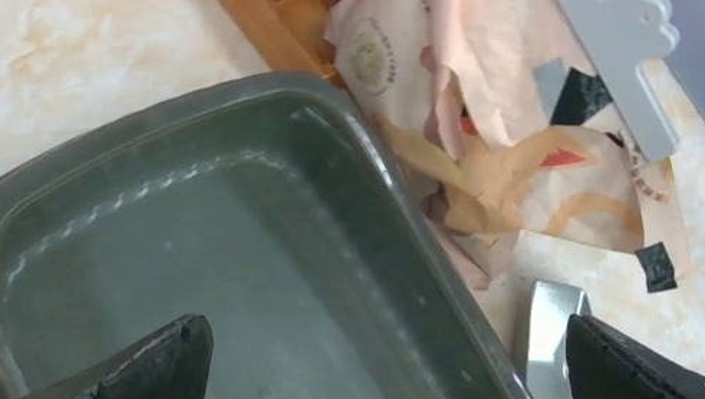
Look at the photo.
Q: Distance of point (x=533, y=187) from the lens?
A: 387mm.
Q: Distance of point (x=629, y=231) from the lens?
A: 369mm.
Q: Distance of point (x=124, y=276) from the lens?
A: 398mm.
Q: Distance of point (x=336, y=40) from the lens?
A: 471mm.
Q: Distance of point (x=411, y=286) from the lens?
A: 420mm.
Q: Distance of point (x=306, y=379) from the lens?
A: 414mm.
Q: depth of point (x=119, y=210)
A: 412mm.
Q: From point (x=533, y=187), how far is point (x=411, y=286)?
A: 105mm.
